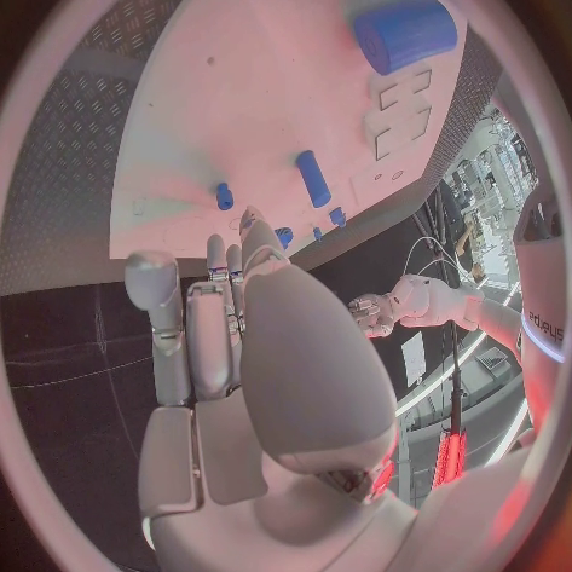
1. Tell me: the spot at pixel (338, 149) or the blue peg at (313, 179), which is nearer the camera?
the blue peg at (313, 179)
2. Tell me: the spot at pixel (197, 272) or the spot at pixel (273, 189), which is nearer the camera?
the spot at pixel (273, 189)
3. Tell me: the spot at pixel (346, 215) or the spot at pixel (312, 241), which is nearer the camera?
the spot at pixel (346, 215)
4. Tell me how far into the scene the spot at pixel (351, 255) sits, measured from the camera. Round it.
approximately 36 inches
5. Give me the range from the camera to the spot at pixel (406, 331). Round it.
approximately 38 inches
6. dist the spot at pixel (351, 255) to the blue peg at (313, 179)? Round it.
approximately 35 inches
